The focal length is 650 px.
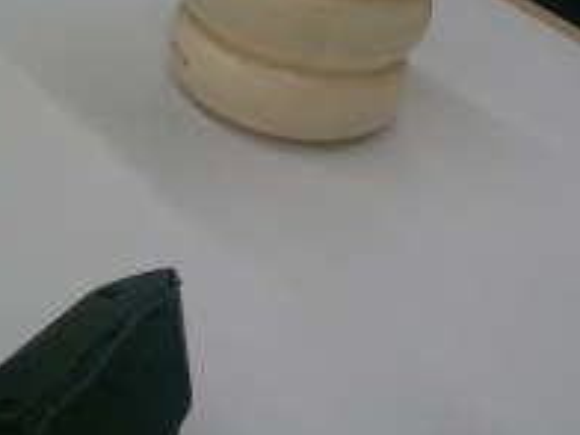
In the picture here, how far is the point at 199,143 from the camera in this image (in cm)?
26.0

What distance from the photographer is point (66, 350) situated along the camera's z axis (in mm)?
75

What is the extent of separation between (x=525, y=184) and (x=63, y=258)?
192 millimetres

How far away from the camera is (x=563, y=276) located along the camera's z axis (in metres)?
0.236

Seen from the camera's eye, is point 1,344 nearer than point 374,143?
Yes

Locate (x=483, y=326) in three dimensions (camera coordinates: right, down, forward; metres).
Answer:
(0.065, 0.037, 0.208)

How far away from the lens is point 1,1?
31.6 centimetres

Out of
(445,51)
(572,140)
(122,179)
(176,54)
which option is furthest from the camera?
(445,51)

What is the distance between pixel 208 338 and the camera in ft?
0.614

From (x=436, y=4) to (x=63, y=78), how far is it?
0.874 feet

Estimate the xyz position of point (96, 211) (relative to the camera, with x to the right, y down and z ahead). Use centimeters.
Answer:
(-6.0, -0.1, 22.0)

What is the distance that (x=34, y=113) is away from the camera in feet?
0.835

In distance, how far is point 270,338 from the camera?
190mm

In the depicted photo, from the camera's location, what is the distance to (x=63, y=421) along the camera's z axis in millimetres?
66

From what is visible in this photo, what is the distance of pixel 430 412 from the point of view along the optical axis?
178 millimetres

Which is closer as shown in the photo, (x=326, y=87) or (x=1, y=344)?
(x=1, y=344)

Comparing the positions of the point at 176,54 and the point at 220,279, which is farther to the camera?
the point at 176,54

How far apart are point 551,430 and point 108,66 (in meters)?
0.226

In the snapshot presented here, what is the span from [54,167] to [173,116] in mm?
54

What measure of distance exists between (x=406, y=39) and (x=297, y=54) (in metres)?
0.043

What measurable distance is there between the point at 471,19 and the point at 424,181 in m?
0.215

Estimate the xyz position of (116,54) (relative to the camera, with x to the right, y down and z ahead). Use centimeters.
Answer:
(-7.2, -7.0, 29.8)

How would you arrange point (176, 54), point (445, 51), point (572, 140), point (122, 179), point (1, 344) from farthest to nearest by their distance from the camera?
point (445, 51)
point (572, 140)
point (176, 54)
point (122, 179)
point (1, 344)
